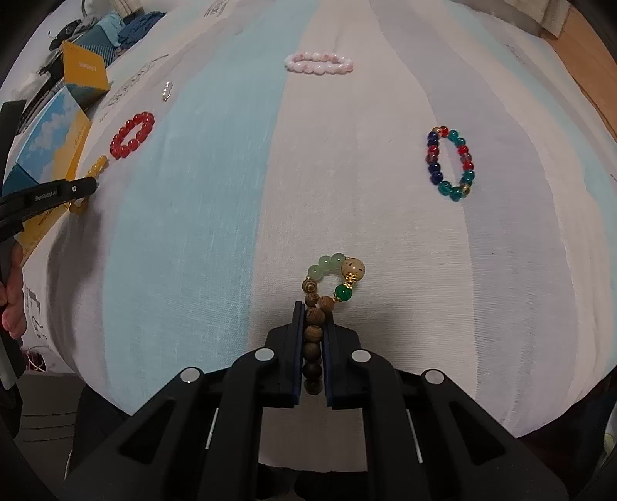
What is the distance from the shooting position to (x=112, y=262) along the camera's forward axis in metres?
0.152

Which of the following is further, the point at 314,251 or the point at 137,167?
the point at 137,167

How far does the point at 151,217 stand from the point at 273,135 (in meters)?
0.123

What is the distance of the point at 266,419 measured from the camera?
115 millimetres

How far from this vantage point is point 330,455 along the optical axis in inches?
4.13

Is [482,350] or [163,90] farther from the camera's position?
[163,90]

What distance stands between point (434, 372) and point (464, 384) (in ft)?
0.295

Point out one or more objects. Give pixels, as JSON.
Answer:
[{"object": "wooden bracelet", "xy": [328, 285]}]

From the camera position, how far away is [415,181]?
0.160 meters

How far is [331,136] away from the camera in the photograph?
0.177 metres

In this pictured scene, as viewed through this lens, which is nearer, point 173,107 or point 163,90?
point 173,107

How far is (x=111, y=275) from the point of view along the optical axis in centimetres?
14.9

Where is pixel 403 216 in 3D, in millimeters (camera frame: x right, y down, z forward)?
(60, -24, 152)

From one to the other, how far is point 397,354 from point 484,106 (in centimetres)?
29.9

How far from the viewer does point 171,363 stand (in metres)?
0.127

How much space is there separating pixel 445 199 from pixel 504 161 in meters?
0.106

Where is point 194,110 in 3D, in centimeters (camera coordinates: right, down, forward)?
(-13.2, -15.6, 20.6)

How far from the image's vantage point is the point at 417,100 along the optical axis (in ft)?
0.635
